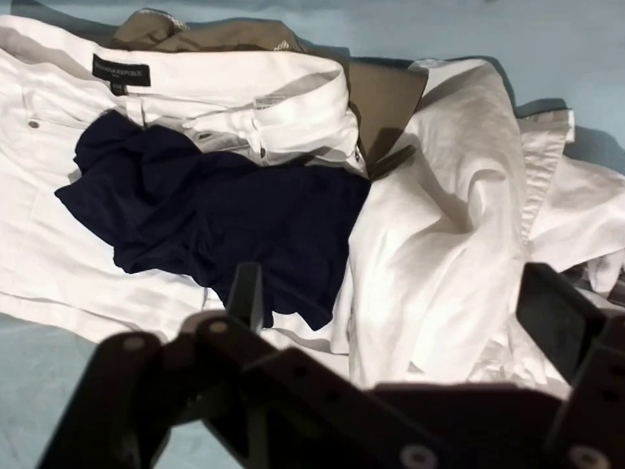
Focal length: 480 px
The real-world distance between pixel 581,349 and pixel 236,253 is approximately 33.2 cm.
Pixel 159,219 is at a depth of 44.9 cm.
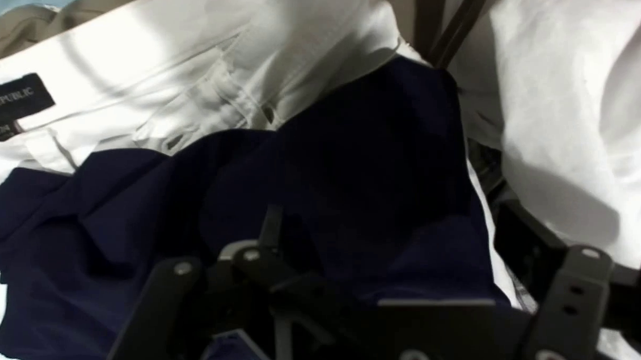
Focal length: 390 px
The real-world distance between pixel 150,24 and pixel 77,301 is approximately 15.9 cm.
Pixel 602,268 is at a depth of 10.9 cm.
